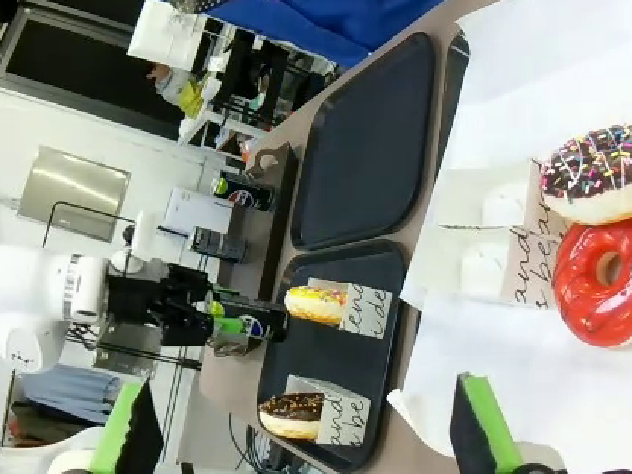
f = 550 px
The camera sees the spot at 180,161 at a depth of 3646 millimetres.
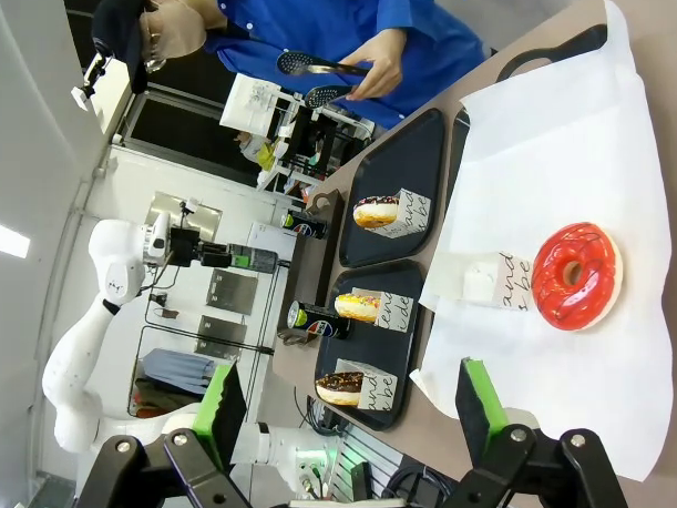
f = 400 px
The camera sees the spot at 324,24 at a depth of 653 millimetres.
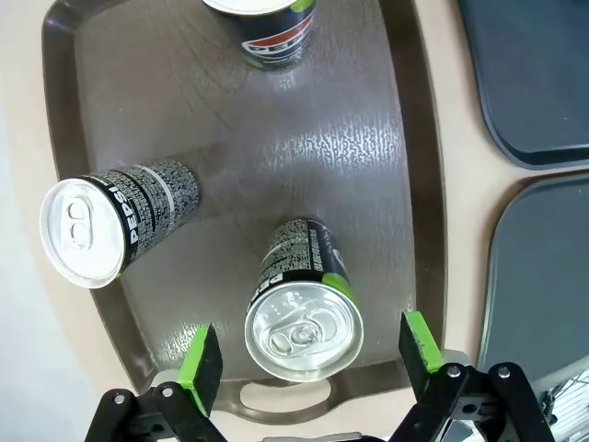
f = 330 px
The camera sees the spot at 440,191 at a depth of 219 millimetres.
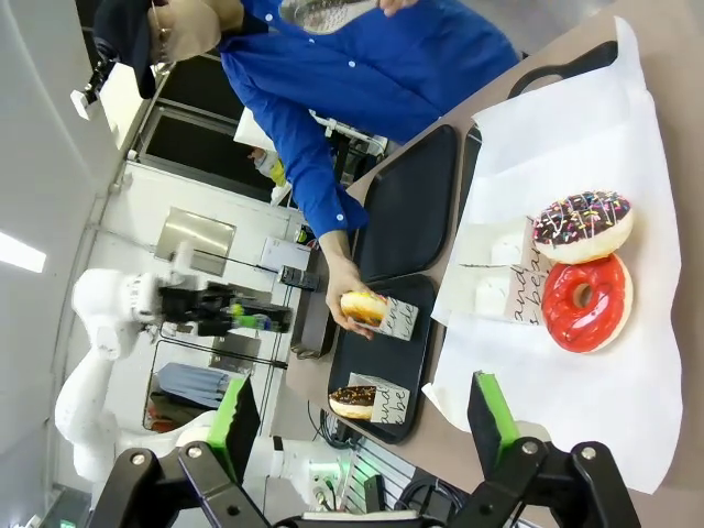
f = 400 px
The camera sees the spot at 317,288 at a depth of 1091 millimetres.
